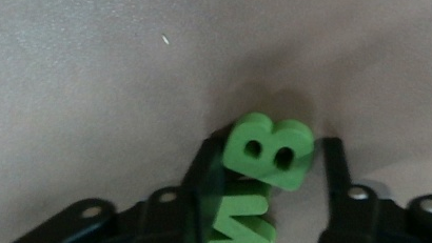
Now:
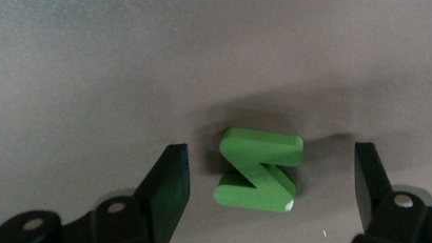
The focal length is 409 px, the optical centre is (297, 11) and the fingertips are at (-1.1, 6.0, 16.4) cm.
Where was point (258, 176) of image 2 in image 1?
[232, 228]
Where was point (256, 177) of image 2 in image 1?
[230, 229]
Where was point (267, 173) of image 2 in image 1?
[240, 225]
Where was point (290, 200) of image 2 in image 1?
out of view
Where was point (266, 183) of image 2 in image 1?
[241, 234]
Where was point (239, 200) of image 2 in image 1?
out of view
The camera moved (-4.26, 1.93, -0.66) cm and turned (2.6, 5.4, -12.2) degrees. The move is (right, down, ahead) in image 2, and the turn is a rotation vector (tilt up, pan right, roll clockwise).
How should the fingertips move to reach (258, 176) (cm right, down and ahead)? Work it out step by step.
Match in image 1: (232, 228)
Lens distortion: small
Corrected for the turn = (232, 228) rotated by (-2.6, -5.4, 12.2) degrees = (141, 234)
Disparity in x = 141 - 258 = -117 px
Pixels from centre = 141 - 297 = -156 px
Depth = (focal length · move right - pixels from centre · move ahead) / disparity = (409 · (-4.26) - (-156) · (-0.66)) / (-117) = (-1742.34 - 102.96) / (-117) = -1845.3 / (-117) = 15.8 cm
Right of the camera = (x - centre x) · depth / focal length = (258 - 297) · 15.8 / 409 = -1.5 cm
Down from the camera = (y - centre y) · depth / focal length = (176 - 11) · 15.8 / 409 = 6.4 cm
From the fingertips = (right, down, depth) - fingertips = (-1.5, 6.4, 15.8) - (-1.1, 6.0, 16.4) = (-0.4, 0.4, -0.6) cm
Would closing now pinch that exact spot? yes
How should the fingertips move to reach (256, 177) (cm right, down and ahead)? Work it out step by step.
Match in image 1: (230, 229)
Lens distortion: small
Corrected for the turn = (230, 229) rotated by (-2.6, -5.4, 12.2) degrees = (138, 235)
Disparity in x = 138 - 256 = -118 px
Pixels from centre = 138 - 297 = -159 px
Depth = (focal length · move right - pixels from centre · move ahead) / disparity = (409 · (-4.26) - (-159) · (-0.66)) / (-118) = (-1742.34 - 104.94) / (-118) = -1847.28 / (-118) = 15.7 cm
Right of the camera = (x - centre x) · depth / focal length = (256 - 297) · 15.7 / 409 = -1.6 cm
Down from the camera = (y - centre y) · depth / focal length = (177 - 11) · 15.7 / 409 = 6.4 cm
From the fingertips = (right, down, depth) - fingertips = (-1.6, 6.4, 15.7) - (-1.1, 6.0, 16.4) = (-0.5, 0.4, -0.7) cm
Would closing now pinch that exact spot? yes
